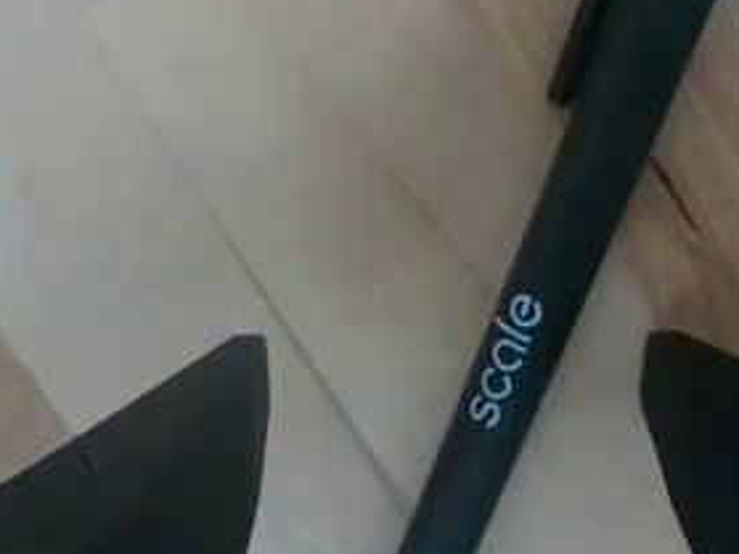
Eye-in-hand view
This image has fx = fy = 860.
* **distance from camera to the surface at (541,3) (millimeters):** 99
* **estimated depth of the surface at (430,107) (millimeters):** 106
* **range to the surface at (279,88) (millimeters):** 111
